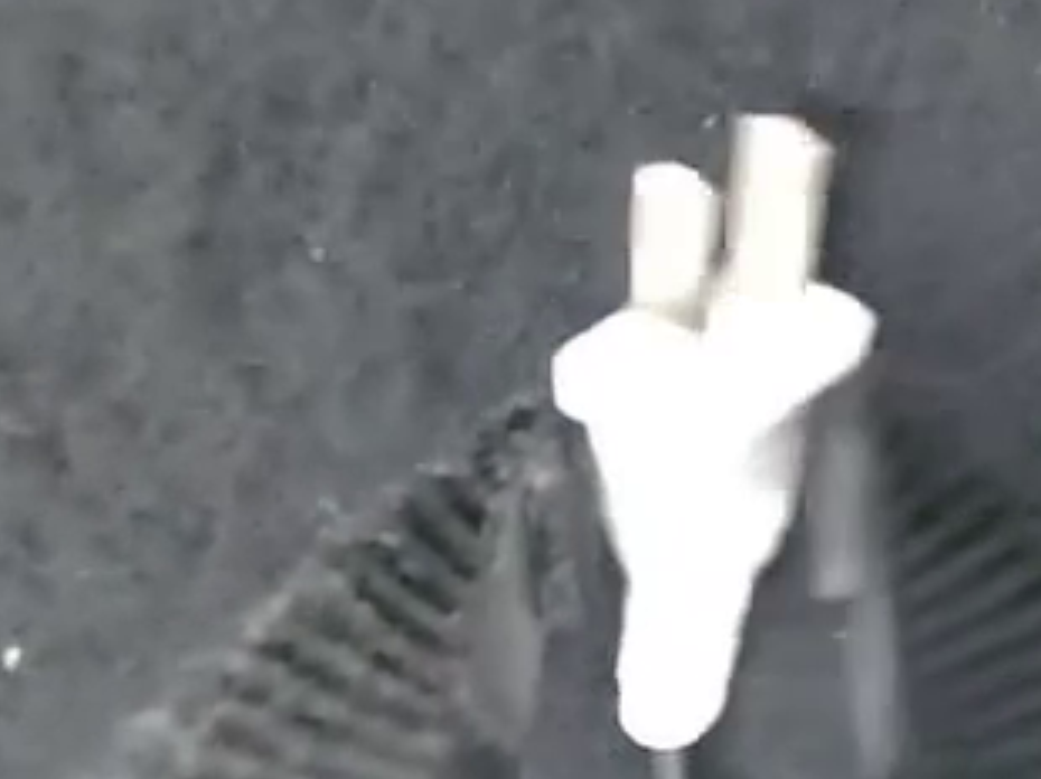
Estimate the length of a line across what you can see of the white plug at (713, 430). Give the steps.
Physical size ≈ 2.1 cm
Endpoints: (555, 366), (801, 466)
Size in the image = √((801 − 555)² + (466 − 366)²) = 266 px
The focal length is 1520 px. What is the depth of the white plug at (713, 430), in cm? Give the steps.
Depth = focal length × physical size / size in the image = 1520 × 2.1 / 266 = 12.0 cm
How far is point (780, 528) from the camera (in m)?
0.122
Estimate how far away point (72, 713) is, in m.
0.131
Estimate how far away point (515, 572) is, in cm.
10.7
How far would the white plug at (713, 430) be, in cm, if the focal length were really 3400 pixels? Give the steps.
Depth = focal length × physical size / size in the image = 3400 × 2.1 / 266 = 26.8 cm
